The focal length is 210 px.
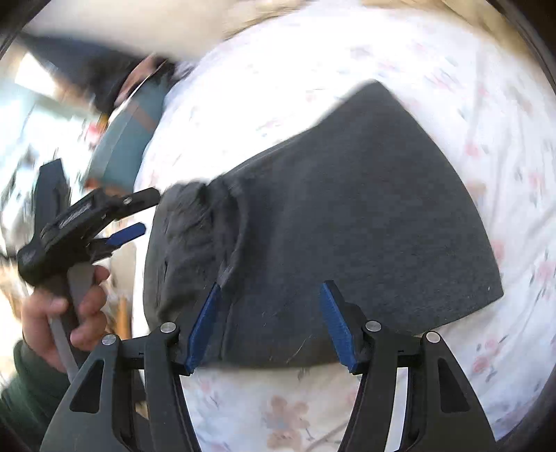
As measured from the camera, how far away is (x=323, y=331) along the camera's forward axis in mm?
192

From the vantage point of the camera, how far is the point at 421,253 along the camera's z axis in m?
0.162

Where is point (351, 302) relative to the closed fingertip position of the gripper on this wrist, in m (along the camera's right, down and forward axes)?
(0.077, 0.029, 0.059)

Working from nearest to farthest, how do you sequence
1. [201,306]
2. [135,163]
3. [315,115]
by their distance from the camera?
[201,306] < [315,115] < [135,163]

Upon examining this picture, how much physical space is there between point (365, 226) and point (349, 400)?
0.177 metres

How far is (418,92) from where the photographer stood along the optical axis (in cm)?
18.9

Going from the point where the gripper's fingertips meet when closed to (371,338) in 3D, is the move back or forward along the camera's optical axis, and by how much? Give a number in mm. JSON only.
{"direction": "back", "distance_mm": 61}

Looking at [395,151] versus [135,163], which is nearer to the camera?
[395,151]

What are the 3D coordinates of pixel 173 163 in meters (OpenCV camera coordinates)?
(-0.263, -0.190, 0.524)

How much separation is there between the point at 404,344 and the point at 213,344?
0.259 metres

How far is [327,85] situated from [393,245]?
0.284 meters

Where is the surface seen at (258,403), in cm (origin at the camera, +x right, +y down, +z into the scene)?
(-1.5, 20.7, 20.3)

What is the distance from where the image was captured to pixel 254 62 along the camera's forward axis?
49.2 cm

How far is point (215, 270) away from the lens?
276 millimetres

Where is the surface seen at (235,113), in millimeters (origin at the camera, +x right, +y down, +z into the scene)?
(-77, -269, 422)

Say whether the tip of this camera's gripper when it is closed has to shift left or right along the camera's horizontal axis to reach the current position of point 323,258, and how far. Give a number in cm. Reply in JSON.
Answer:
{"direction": "right", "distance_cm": 5.4}

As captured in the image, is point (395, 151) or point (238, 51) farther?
point (238, 51)

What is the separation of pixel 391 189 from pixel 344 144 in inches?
3.49

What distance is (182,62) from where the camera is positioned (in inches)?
37.23

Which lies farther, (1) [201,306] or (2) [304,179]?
(2) [304,179]

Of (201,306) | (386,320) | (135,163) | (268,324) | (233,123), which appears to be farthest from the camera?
(135,163)

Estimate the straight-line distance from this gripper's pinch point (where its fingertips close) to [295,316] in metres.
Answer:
0.103

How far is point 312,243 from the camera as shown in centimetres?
22.9

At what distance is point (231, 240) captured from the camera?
0.917 ft

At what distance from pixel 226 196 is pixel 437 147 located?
0.925 ft

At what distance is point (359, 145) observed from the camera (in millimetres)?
228

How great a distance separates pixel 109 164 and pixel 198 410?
2.162 ft
